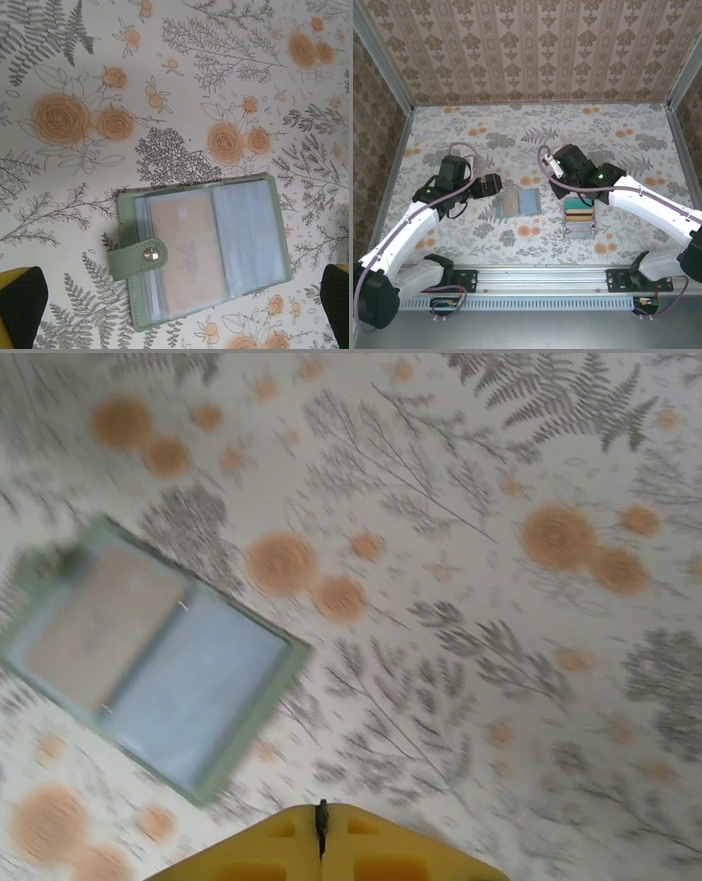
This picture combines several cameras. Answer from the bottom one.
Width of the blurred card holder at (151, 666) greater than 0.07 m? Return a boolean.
true
